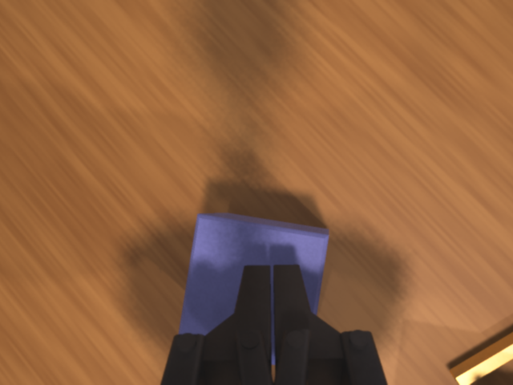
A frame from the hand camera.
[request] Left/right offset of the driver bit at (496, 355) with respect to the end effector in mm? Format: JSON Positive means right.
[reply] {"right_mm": 87}
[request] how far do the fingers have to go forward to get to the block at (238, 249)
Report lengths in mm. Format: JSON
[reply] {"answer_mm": 15}
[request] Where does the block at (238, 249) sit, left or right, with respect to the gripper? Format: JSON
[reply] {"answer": "left"}
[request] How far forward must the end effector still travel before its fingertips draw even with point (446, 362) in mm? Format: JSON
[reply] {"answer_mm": 11}
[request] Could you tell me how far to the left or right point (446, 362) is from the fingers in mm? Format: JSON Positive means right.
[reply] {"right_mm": 71}
